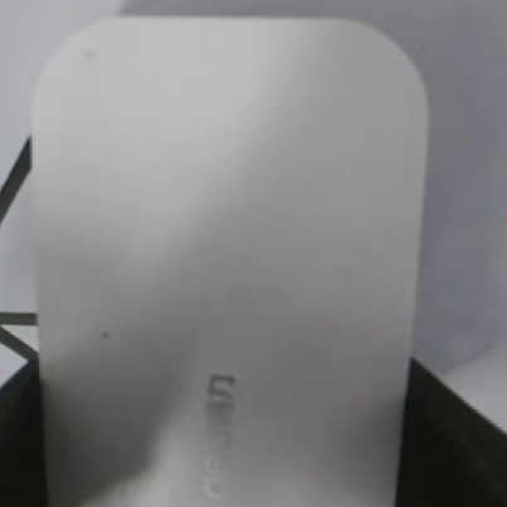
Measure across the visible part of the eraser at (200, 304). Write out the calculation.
Actual size ≈ 6.0 cm
Endpoints: (38, 304), (414, 304)
Apparent size = 414 - 38 = 376 px
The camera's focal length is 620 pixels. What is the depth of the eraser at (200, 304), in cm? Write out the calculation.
Depth = focal length · actual size / apparent size = 620 · 6.0 / 376 = 9.9 cm
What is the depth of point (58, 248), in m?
0.10
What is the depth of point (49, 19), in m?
0.13
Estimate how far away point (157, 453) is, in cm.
10.2
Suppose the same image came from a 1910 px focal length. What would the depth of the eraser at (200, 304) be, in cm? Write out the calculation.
Depth = focal length · actual size / apparent size = 1910 · 6.0 / 376 = 30.5 cm
